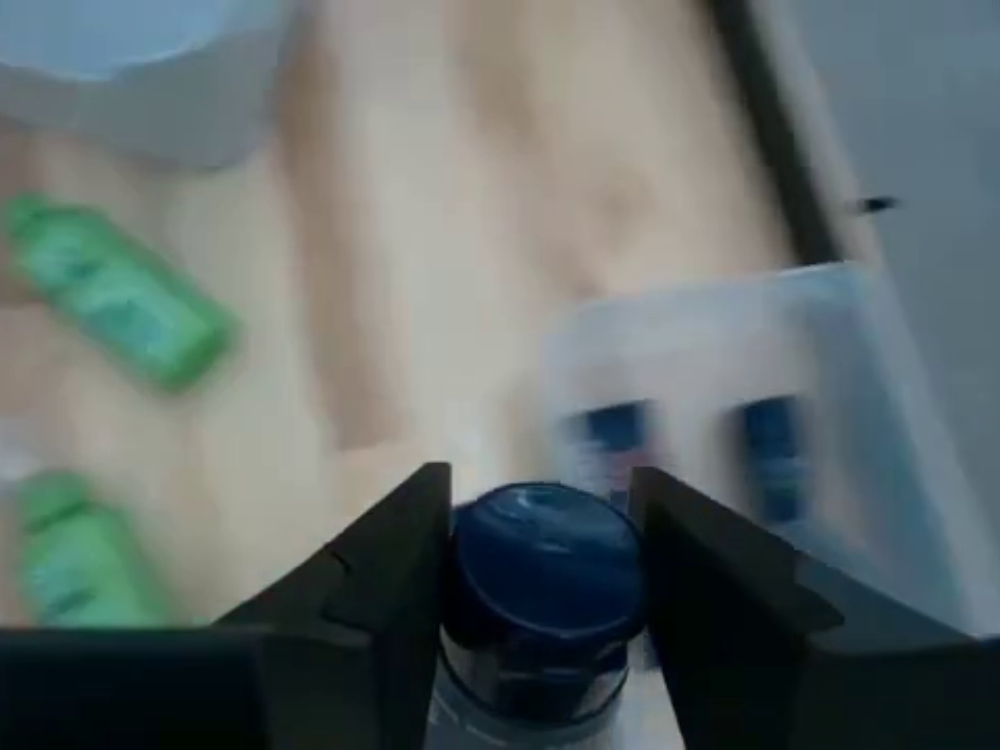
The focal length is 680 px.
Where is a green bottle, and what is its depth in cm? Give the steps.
Position in the image: (94, 271)
Opposite edges: (9, 202), (210, 366)
Size in pixels = √((210 − 9)² + (366 − 202)²) = 259 px
Physical size ≈ 10.2 cm
Distance from the camera = focal length × physical size ÷ size in pixels = 680 × 10.2 ÷ 259 = 26.8 cm
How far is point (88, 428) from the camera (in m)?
0.26
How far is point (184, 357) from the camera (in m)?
0.25
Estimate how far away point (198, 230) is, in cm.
28.8
